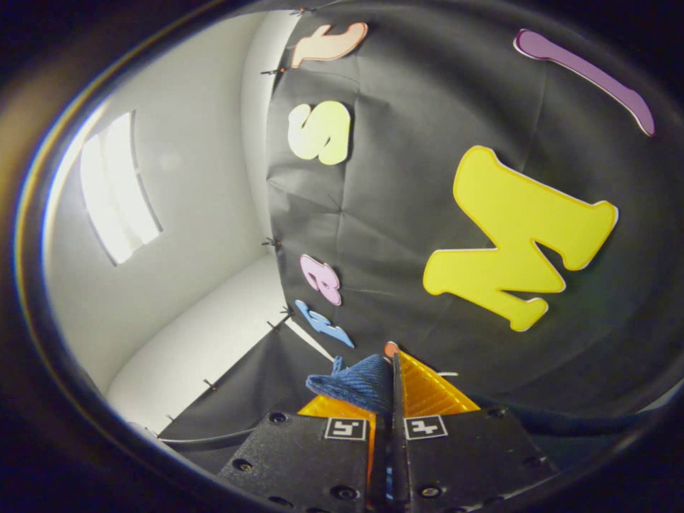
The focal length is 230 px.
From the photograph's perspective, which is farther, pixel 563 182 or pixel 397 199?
pixel 397 199

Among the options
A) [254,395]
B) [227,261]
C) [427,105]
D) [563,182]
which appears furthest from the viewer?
[227,261]

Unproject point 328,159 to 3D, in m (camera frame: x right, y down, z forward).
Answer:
(-0.047, -0.289, 0.561)

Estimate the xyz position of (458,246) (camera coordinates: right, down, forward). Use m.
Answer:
(0.218, -0.022, 0.390)

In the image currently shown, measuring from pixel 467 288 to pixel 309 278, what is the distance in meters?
0.594

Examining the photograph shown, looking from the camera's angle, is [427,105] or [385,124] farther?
[385,124]

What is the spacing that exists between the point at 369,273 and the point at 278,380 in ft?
3.054

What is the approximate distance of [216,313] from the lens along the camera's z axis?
1.722 meters

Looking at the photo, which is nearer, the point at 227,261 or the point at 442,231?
the point at 442,231

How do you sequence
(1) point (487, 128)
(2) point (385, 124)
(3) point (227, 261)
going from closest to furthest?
(1) point (487, 128) < (2) point (385, 124) < (3) point (227, 261)

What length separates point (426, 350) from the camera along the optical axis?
588mm

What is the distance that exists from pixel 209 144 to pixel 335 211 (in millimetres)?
1550

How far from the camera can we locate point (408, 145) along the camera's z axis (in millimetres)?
386

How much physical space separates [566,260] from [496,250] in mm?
134

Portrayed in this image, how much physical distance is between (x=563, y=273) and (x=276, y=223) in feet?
3.038

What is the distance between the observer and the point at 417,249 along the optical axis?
470 millimetres

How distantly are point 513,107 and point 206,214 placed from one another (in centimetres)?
205.9

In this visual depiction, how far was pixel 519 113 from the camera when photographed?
203mm

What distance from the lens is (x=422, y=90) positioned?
0.298 metres

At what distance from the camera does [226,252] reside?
78.49 inches

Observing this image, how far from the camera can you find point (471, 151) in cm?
29.5

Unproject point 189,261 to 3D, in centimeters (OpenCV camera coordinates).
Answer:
(-136.3, 4.1, 170.3)

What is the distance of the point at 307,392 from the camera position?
100.6 centimetres
